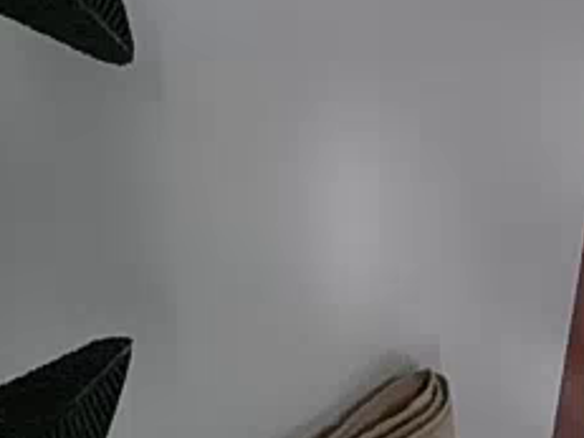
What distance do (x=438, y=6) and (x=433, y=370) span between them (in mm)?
295

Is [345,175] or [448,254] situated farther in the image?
[448,254]

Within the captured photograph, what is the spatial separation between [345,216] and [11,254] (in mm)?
179

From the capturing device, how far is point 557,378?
24.61 inches

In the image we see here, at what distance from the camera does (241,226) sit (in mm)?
298

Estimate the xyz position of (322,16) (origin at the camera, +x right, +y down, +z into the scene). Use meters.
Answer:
(0.016, -0.104, 0.278)

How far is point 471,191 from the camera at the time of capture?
0.403 m

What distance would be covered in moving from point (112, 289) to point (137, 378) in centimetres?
5.5

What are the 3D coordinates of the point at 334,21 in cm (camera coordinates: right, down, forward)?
(2.3, -10.4, 28.3)

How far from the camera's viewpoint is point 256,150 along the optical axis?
28.6 cm

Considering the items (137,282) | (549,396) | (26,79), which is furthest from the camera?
(549,396)

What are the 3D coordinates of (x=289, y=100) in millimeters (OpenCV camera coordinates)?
(-1, -62, 286)

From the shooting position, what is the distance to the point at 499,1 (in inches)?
13.65

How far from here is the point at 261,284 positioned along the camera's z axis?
320mm

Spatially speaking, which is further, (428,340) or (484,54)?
(428,340)

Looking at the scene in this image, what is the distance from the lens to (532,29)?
14.77 inches

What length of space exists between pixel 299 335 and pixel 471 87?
202mm

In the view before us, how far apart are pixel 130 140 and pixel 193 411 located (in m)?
0.165

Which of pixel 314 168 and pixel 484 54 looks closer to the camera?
pixel 314 168

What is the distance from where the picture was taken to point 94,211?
25.1 centimetres

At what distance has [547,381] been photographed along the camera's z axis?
612 millimetres

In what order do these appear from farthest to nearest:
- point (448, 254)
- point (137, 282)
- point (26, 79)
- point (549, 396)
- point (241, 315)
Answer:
point (549, 396) → point (448, 254) → point (241, 315) → point (137, 282) → point (26, 79)

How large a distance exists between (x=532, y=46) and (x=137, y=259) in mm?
310
